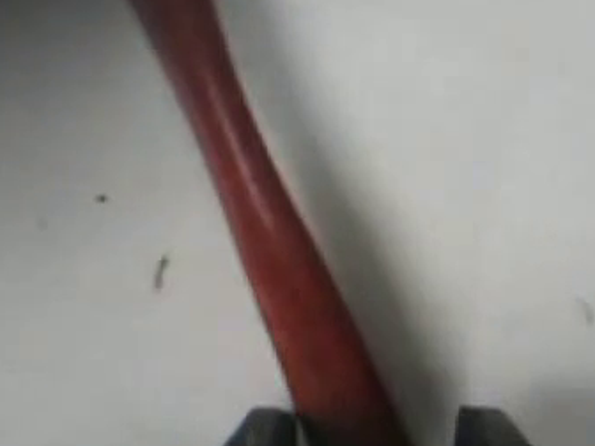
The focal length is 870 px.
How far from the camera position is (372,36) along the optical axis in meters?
0.118

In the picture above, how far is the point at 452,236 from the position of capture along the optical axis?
12.7cm

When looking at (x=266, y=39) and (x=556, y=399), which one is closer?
(x=266, y=39)

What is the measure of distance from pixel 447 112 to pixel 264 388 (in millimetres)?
48

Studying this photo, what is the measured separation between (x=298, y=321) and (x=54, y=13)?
0.164 feet

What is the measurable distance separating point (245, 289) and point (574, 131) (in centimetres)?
5.3

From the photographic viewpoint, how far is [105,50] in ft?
0.373

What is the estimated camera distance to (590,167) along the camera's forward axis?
12.7cm

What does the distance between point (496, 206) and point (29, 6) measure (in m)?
0.068

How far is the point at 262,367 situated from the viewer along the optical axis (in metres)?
0.128

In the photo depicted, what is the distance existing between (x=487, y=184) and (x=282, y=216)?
32mm

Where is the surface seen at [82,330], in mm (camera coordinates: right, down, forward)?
(-29, 15, 123)

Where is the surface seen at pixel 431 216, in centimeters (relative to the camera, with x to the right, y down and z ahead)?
(1.9, -0.1, 12.6)

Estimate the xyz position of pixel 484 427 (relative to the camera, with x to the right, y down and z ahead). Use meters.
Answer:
(0.023, 0.025, 0.106)

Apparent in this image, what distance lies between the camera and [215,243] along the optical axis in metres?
0.122

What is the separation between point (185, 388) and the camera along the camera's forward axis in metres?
0.127

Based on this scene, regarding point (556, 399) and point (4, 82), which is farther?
point (556, 399)

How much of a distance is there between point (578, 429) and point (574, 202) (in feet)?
0.128

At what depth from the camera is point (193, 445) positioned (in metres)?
0.130

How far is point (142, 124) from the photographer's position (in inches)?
4.59
